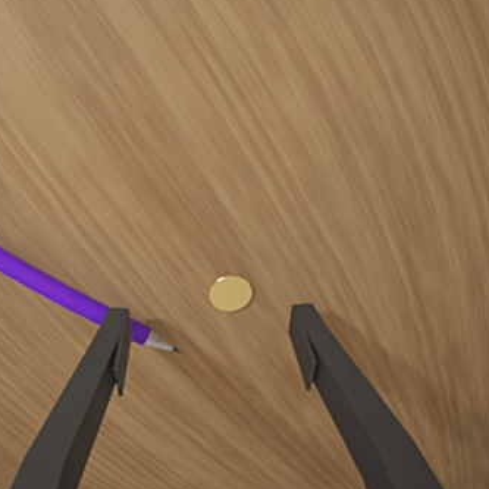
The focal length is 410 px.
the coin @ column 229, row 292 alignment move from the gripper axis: Right by 0.9 cm / up by 0.8 cm
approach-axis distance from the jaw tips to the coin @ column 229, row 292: 1.1 cm
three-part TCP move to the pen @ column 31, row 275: Left by 8.2 cm / up by 2.0 cm / forward by 0.5 cm
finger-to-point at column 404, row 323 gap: 11.4 cm
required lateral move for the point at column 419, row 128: Right
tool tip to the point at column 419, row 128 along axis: 1.1 cm
